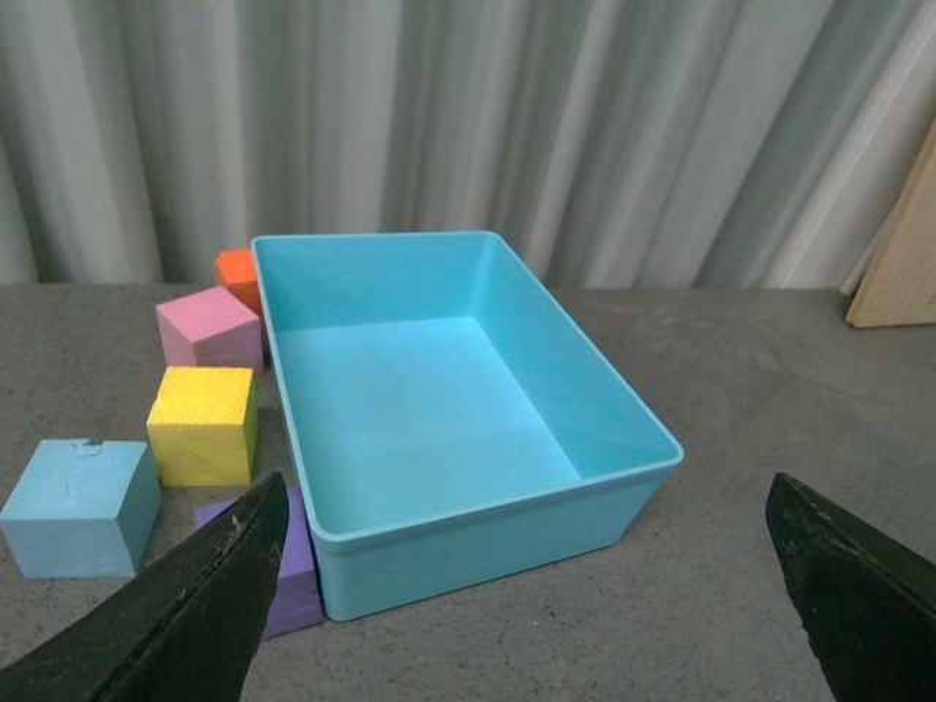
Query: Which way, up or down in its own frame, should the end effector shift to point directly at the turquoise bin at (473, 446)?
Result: down
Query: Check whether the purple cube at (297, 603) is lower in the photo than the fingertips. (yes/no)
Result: Yes.
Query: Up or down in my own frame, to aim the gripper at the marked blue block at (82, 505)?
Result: down
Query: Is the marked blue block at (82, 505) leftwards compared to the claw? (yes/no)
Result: Yes.
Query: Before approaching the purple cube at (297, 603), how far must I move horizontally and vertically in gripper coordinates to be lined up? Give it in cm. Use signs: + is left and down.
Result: [10.5, 21.4]
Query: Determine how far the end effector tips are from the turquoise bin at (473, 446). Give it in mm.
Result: 397
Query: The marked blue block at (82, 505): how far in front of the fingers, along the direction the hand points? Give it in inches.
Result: 6.5
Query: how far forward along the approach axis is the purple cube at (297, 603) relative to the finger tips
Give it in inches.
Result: 5.4
